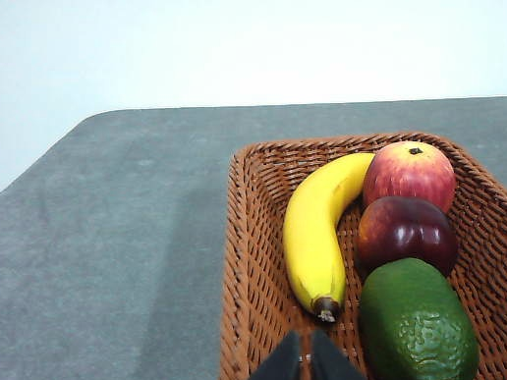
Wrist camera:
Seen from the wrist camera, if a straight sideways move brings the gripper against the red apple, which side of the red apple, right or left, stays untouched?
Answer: right
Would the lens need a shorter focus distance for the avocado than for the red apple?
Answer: yes
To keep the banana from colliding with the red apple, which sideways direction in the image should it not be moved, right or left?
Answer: right
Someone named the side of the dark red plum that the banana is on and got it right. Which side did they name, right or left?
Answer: left
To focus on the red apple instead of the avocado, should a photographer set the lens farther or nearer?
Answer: farther
